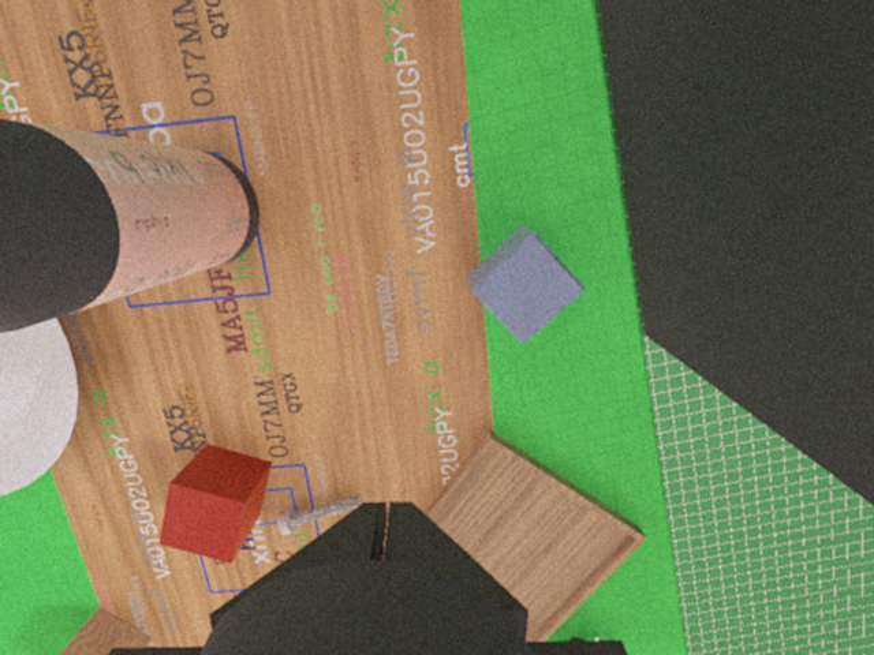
The bottle vs. the bolt — which is nearer the gripper? Answer in JSON.

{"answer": "bottle"}

gripper pushed 19 centimetres where it points... still short of the block at column 215, row 502? Answer in JSON.

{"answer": false}

What translation, sideways and vertical only, points the jaws at the block at column 523, row 283 in centimetres? Round it. Answer in JSON. Use signs: + is left and up.

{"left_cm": -6, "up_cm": 5}

left/right + up/down from the gripper's centerline to the tray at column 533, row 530
(in centimetres) Round it. Answer in JSON. Use signs: + is left and up.

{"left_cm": -8, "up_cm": -12}

On which side, left or right, of the fingers is the block at column 215, row 502? Answer in JSON.

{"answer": "left"}

Shift the hand to face pixel column 78, row 255: how much over and up or down in centimetres? Round it. Answer in JSON. Count left and up as positive.

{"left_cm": 9, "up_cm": 8}

how far do the fingers have to go forward to get to the tray
(in centimetres) Round it. Answer in JSON.

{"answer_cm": 13}

